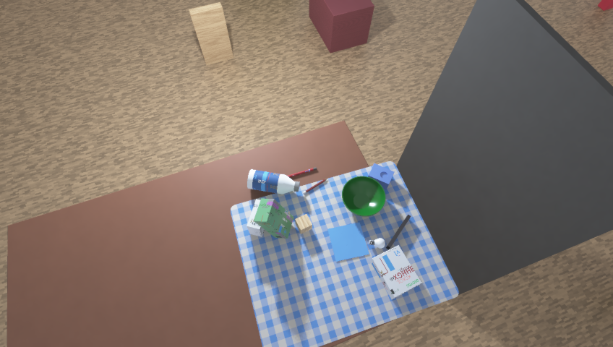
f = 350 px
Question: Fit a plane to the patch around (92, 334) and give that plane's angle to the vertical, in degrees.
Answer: roughly 90°

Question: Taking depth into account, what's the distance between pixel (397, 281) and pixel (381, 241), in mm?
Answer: roughly 110 mm

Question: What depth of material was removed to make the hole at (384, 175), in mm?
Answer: roughly 5 mm

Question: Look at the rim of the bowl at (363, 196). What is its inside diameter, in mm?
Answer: roughly 120 mm

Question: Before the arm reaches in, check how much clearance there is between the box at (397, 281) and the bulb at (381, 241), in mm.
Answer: roughly 16 mm

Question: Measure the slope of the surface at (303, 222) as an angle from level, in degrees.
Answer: roughly 0°

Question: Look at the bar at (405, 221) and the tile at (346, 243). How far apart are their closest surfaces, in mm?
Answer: roughly 50 mm

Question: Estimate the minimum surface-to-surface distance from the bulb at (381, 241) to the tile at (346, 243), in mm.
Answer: roughly 8 mm

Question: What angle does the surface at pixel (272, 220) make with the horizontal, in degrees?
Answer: roughly 62°

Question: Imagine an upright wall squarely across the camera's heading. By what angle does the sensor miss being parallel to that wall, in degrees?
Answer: roughly 62°

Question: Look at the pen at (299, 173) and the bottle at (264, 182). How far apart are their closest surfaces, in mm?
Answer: roughly 10 mm

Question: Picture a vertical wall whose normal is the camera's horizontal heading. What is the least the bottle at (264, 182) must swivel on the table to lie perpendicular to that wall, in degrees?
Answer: roughly 82°

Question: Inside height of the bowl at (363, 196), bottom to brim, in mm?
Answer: roughly 39 mm

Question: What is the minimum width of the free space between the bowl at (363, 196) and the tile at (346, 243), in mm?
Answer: roughly 23 mm

